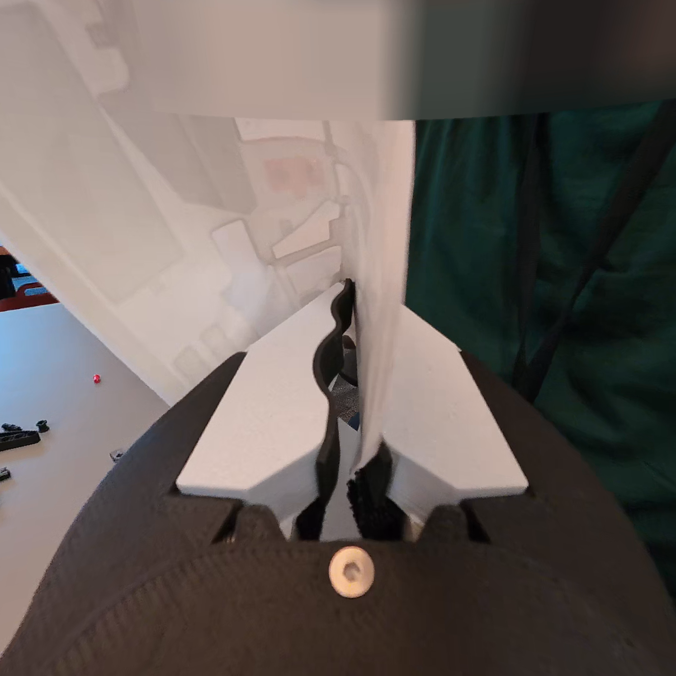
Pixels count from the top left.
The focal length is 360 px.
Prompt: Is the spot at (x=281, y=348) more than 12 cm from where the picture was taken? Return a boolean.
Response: False

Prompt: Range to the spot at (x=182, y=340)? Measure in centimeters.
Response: 11.5

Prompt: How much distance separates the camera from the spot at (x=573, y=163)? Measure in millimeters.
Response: 215

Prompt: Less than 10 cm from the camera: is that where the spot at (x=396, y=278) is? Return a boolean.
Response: True

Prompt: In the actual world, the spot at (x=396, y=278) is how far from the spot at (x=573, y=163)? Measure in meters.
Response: 0.226

